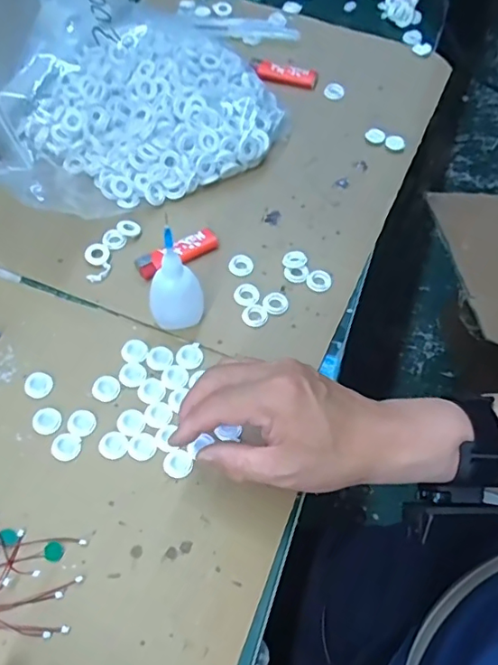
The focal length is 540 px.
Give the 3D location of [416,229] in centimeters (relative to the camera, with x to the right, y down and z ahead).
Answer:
(45.1, -26.5, 152.0)

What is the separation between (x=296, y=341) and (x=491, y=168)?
146.8cm

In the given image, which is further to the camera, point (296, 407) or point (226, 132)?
point (226, 132)

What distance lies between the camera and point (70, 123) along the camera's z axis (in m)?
0.602

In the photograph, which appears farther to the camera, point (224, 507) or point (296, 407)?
point (224, 507)

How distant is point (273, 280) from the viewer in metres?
0.527

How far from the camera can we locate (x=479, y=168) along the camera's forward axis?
1704mm

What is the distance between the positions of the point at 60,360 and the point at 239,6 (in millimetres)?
547

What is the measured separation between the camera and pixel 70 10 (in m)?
0.631

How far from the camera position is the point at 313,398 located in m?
0.334

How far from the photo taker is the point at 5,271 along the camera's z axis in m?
0.527

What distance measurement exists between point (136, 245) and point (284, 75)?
0.975 feet

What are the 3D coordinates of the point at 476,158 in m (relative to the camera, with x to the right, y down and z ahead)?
(0.680, -0.504, 1.717)

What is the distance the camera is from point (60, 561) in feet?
1.243

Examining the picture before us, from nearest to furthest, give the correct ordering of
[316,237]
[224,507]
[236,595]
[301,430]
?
[301,430], [236,595], [224,507], [316,237]

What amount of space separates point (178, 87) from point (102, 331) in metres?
0.283

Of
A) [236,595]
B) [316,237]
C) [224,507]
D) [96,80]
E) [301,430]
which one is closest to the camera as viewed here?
[301,430]

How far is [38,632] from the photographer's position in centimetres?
35.0

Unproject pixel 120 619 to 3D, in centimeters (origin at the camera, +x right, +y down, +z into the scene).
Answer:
(-9.2, 20.6, 35.9)

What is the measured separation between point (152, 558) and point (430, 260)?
1.288 m

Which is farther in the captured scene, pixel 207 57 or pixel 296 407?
pixel 207 57

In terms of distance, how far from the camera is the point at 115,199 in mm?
573

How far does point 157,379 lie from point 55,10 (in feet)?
1.411
